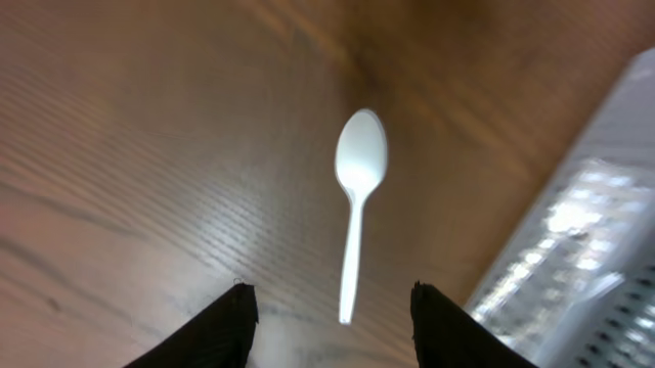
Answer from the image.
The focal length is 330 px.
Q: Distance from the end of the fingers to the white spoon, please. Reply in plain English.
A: The white spoon is located 6.3 in from the end effector's fingertips.
